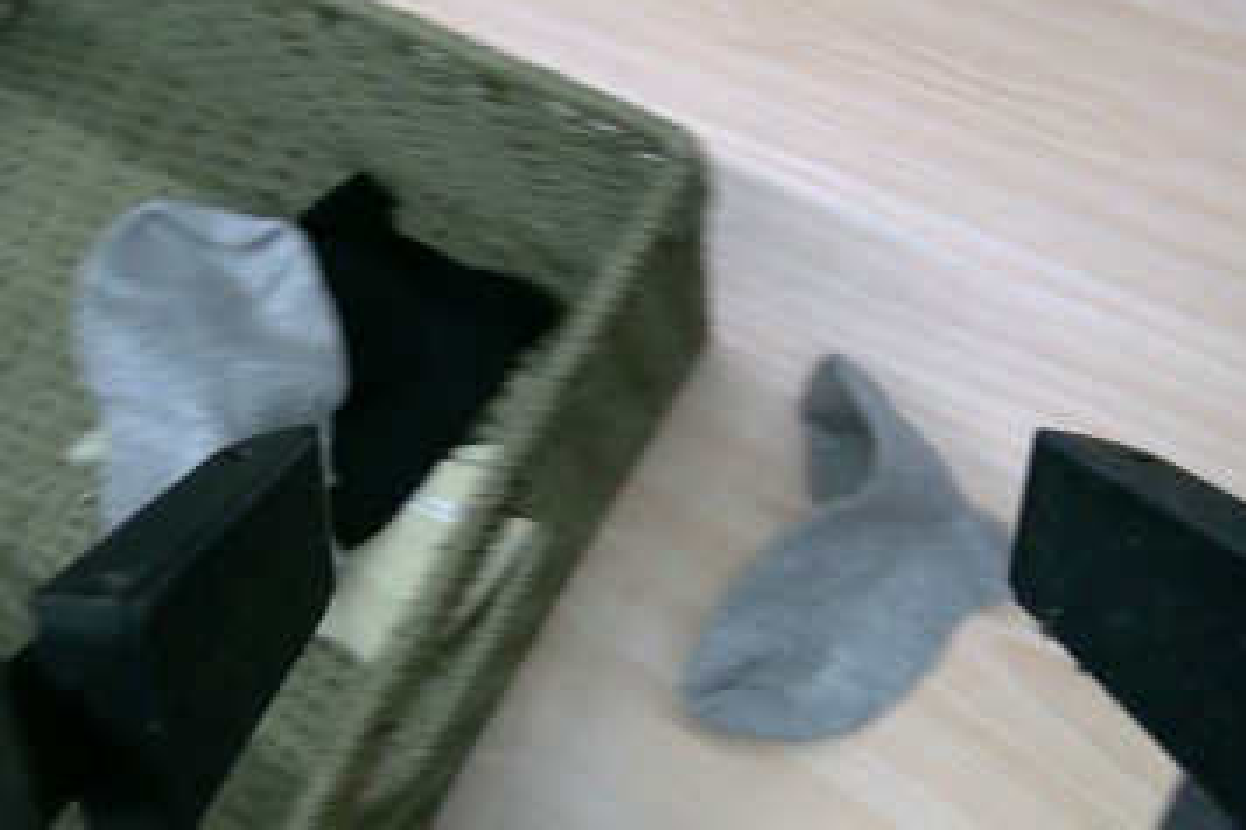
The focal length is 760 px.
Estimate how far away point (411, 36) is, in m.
0.182
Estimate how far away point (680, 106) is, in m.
0.294
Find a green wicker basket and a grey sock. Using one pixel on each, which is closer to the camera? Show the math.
Green wicker basket: at (110, 99), depth ≈ 34.0 cm
Grey sock: at (841, 611), depth ≈ 23.8 cm
Depths: 23.8 < 34.0
Answer: grey sock
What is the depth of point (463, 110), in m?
0.205
